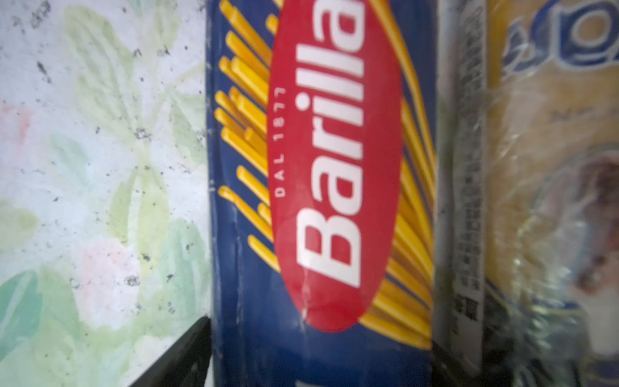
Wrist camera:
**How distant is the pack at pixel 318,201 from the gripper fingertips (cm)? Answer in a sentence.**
From the fingertips, the distance to the pack at pixel 318,201 comes to 6.7 centimeters.

